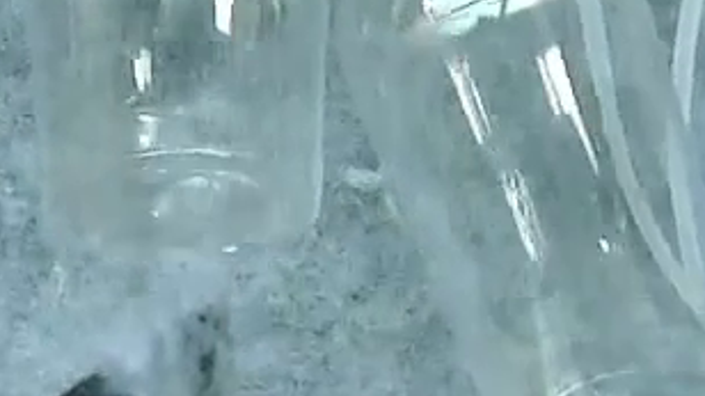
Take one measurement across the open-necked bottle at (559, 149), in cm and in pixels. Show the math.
Physical span: about 4.9 cm
Edge pixels: (393, 209), (678, 107)
Span in the image = sqrt((678 - 393)^2 + (209 - 107)^2) = 303 px
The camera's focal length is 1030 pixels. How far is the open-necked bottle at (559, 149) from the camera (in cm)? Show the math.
Distance from the camera = focal length * physical span / span in the image = 1030 * 4.9 / 303 = 16.7 cm
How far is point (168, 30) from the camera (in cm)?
16.8
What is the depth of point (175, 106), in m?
0.17
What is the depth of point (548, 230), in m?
0.18
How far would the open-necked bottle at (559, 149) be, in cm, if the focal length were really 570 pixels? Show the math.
Distance from the camera = focal length * physical span / span in the image = 570 * 4.9 / 303 = 9.2 cm
